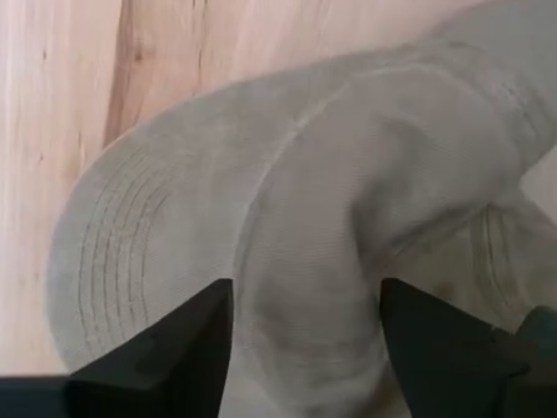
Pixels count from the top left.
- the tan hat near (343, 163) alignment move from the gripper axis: right: 8 millimeters and up: 35 millimeters
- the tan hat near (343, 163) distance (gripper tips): 37 millimeters
